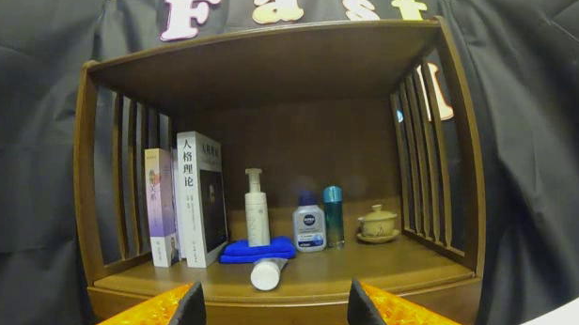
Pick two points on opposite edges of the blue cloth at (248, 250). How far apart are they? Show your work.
Physical size ≈ 13.1 cm
Edge pixels: (221, 253), (294, 247)
Apparent size = √((294 − 221)² + (253 − 247)²) = 73 px
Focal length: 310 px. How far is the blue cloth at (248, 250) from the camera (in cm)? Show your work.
Depth = focal length × physical size / apparent size = 310 × 13.1 / 73 = 55.6 cm
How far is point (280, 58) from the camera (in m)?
0.47
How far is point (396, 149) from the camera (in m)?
0.67
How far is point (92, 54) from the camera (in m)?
1.09
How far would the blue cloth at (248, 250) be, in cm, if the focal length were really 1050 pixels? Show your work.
Depth = focal length × physical size / apparent size = 1050 × 13.1 / 73 = 188.4 cm
